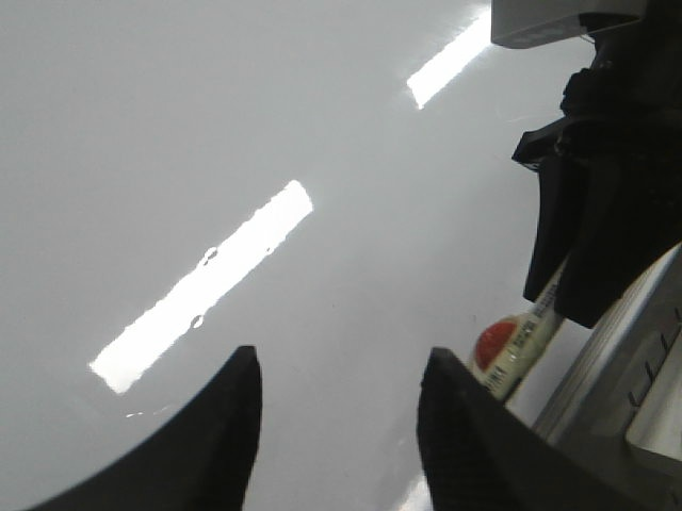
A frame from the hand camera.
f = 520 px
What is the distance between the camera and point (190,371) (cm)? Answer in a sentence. From the lens, point (190,371) is about 34.2 cm away.
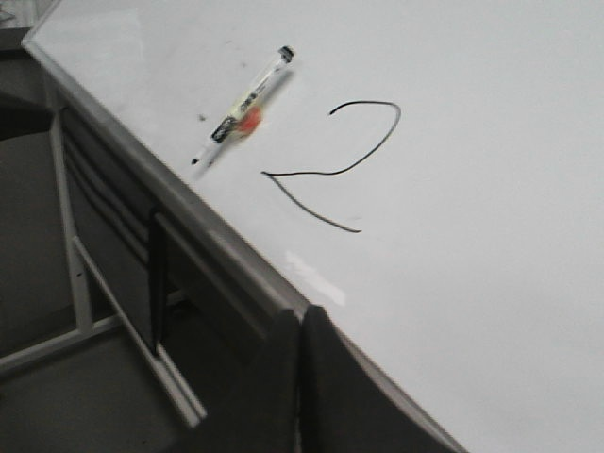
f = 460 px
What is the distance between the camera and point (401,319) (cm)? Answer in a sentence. From the lens, point (401,319) is about 29.9 cm away.
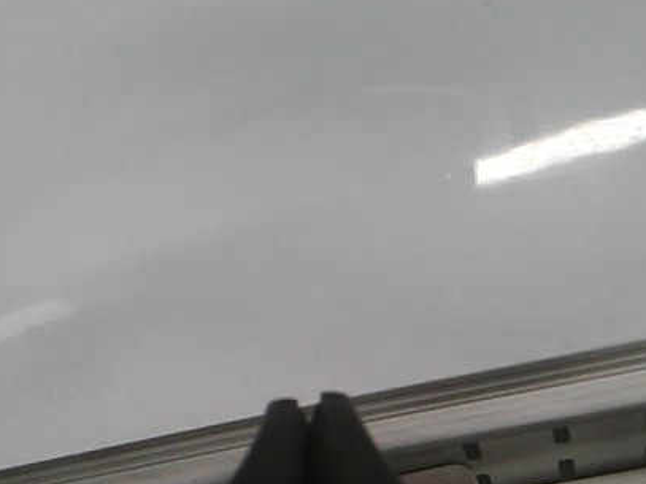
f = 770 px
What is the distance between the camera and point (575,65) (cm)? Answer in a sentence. From the lens, point (575,65) is about 21.9 cm away.
